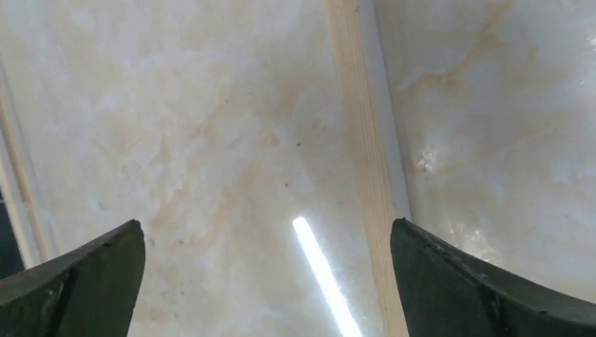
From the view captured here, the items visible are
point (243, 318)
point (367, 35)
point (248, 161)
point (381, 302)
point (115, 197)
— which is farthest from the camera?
point (115, 197)

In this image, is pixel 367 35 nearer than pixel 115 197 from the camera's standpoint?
Yes

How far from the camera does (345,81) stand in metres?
0.191

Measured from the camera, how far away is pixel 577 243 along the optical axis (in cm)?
16.1

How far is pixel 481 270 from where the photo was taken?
0.099m

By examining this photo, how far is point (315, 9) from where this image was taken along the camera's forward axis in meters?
0.190

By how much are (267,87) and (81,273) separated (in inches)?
5.48

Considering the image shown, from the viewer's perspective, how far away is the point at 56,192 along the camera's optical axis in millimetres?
330

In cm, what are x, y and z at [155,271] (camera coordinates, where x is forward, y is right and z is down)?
(29.0, -10.3, 7.4)

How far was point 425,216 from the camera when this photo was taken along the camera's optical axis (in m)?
0.188

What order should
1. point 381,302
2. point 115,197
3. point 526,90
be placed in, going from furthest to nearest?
point 115,197 > point 381,302 > point 526,90

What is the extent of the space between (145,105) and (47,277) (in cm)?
18.7

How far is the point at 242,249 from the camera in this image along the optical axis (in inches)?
9.64

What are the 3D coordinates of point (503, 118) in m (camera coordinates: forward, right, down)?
(0.164, 0.080, -0.020)

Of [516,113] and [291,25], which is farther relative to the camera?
[291,25]

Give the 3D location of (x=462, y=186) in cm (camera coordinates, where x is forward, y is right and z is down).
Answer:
(17.7, 7.0, 0.8)

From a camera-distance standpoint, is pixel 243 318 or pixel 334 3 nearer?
pixel 334 3

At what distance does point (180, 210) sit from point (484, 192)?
7.05 inches

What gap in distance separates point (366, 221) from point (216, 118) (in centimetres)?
10.1

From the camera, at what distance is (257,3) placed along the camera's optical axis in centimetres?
20.4

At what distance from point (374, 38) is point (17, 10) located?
0.925 feet

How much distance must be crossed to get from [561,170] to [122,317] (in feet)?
0.536

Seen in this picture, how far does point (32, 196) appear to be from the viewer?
1.153 ft
